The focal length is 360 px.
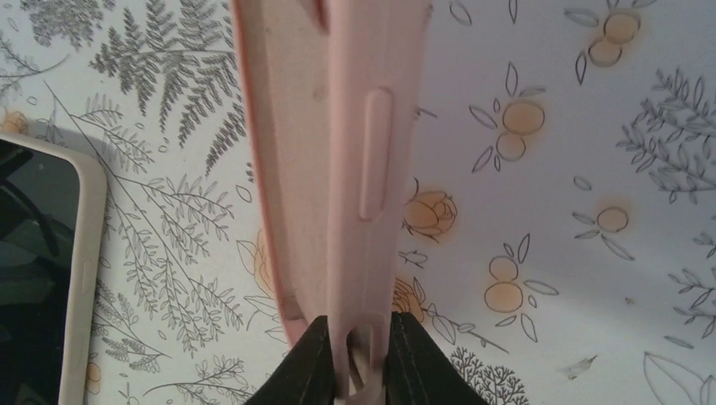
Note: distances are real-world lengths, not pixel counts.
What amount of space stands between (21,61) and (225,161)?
131mm

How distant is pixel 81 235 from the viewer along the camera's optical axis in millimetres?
166

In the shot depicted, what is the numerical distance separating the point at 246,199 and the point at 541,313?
120 millimetres

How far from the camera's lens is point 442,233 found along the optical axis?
13.0 cm

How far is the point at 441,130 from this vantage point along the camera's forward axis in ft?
0.416

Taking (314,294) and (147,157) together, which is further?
(147,157)

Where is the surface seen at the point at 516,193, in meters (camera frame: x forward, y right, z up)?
(0.122, 0.053, 0.004)

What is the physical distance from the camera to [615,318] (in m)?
0.116

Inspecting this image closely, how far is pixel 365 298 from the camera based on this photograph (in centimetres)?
6.2

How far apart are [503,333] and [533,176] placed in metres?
0.056

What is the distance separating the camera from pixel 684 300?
11.1 cm

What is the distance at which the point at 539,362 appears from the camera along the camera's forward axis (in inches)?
4.90

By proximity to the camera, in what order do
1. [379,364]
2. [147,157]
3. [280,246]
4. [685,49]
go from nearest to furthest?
[379,364], [685,49], [280,246], [147,157]

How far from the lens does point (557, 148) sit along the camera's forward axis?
0.117 meters

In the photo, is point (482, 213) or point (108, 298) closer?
point (482, 213)

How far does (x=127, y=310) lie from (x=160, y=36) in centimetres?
13.1

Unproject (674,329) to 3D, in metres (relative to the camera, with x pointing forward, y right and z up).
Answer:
(0.112, 0.098, -0.039)
